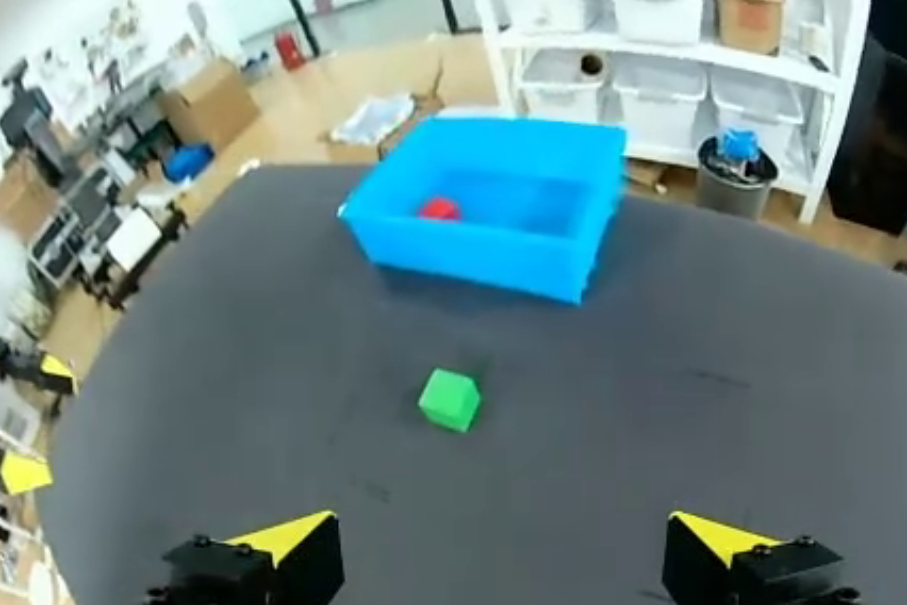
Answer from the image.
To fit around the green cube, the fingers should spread 38 millimeters.
